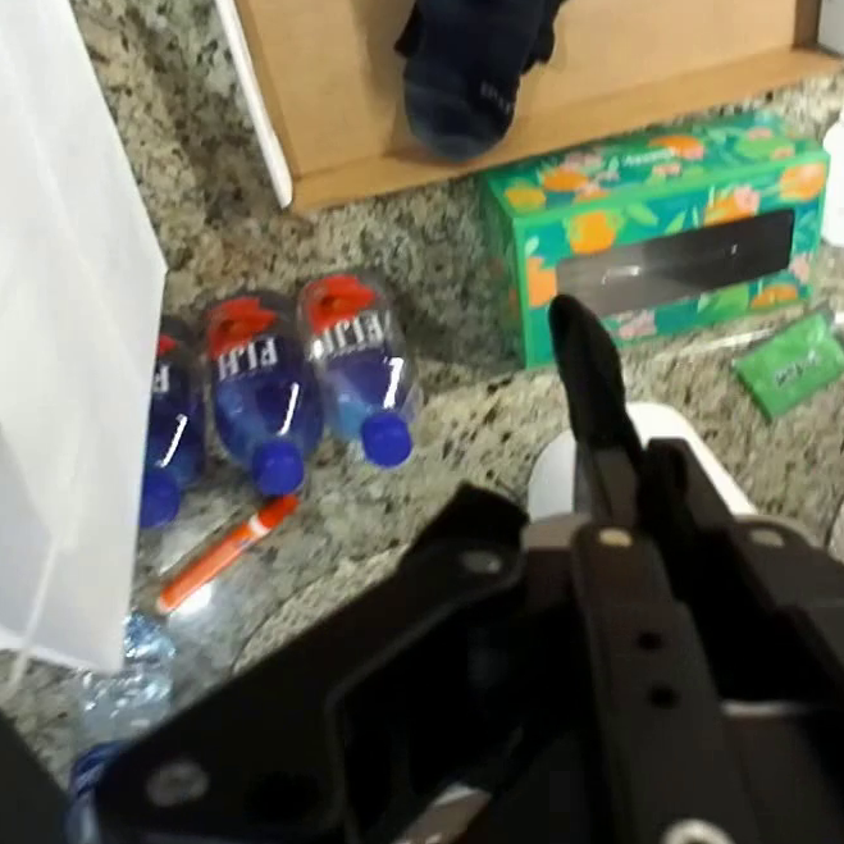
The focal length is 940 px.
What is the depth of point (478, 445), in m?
0.671
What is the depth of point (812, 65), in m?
0.645
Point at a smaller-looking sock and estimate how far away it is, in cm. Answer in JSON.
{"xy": [464, 13], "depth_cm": 54.7}
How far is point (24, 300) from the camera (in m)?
0.364
